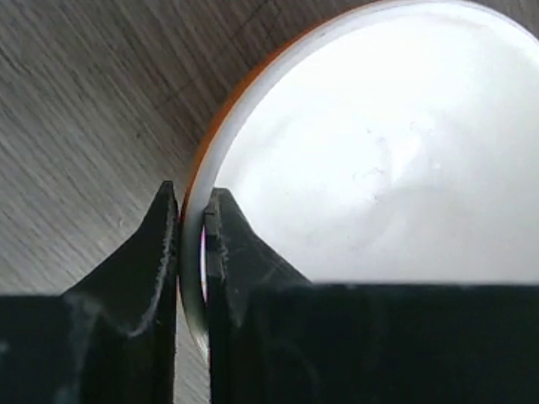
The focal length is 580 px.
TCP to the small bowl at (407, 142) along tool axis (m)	0.027
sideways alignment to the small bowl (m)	0.064 to the right
